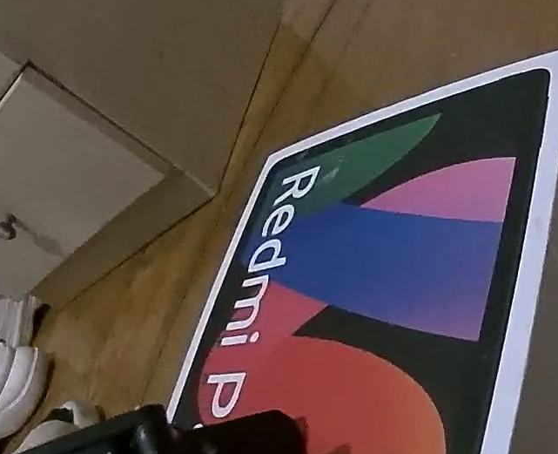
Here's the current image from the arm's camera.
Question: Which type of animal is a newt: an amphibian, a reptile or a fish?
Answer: An amphibian

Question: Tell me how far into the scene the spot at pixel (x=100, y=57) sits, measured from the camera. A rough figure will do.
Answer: approx. 52 cm

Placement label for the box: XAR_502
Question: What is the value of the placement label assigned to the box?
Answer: XAR_502

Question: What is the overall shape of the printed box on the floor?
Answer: Flat and rectangular

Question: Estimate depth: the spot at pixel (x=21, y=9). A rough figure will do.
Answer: approx. 48 cm

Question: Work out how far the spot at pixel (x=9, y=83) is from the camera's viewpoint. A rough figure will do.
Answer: approx. 48 cm

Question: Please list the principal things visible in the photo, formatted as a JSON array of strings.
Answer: ["tablet box", "cabinet", "white shoes", "wooden floor", "black gripper"]

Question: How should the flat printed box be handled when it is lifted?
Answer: Grip its opposite edges and keep it level

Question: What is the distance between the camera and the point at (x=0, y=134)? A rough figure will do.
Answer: approx. 52 cm

